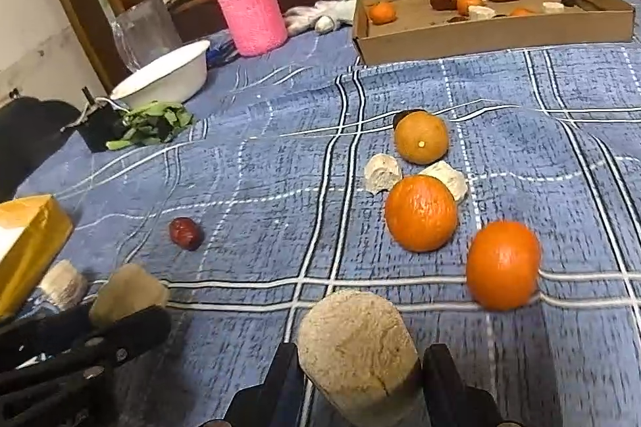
How wide should I open the fingers to get around the similar beige chunk?
4.2 centimetres.
Of the similar beige chunk and the cardboard box, which sits deeper in the scene?
The cardboard box.
Distance of the cardboard box at (493, 29) relative to the similar beige chunk at (358, 364)?
34.8 centimetres.
